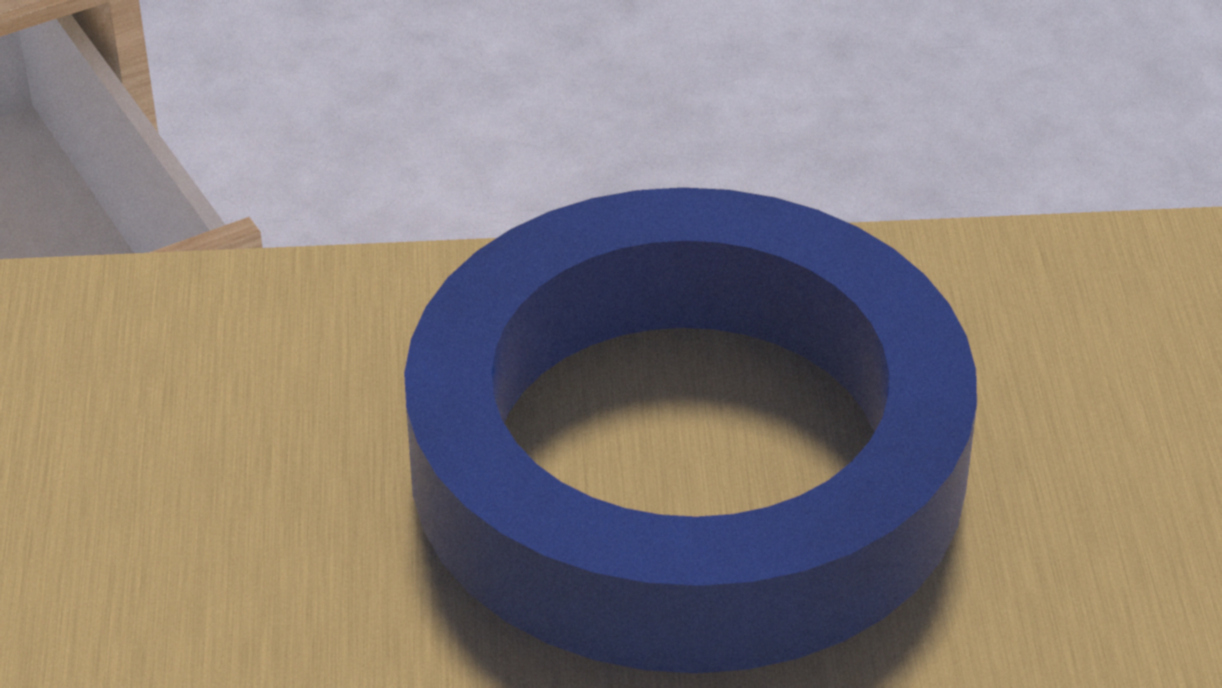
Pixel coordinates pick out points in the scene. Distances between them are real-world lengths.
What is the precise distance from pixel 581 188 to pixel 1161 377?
1414 mm

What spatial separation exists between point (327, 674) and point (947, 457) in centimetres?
12.1

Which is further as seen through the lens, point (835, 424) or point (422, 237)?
point (422, 237)

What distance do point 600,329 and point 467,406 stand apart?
0.177 ft

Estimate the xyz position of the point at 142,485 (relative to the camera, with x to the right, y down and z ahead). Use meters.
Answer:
(-0.091, 0.028, 0.534)

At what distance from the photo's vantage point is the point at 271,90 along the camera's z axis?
204.2 centimetres

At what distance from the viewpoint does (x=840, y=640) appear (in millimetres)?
505

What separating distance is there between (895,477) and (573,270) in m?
0.084

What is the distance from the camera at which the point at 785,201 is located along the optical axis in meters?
0.560

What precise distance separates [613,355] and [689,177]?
141.2cm

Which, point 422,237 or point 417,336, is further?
point 422,237

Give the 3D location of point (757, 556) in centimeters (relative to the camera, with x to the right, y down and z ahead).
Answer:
(2.6, 3.8, 48.8)

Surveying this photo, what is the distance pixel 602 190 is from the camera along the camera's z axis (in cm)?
195.7

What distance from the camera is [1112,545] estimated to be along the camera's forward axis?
523mm

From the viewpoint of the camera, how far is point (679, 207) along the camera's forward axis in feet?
1.832

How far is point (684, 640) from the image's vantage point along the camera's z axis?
1.620ft

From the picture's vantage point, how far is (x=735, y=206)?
21.99 inches

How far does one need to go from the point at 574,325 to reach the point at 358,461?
0.174ft

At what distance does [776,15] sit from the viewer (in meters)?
2.109

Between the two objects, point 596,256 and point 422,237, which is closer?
point 596,256

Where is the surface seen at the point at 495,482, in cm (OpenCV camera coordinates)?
(-2.1, 2.5, 50.2)
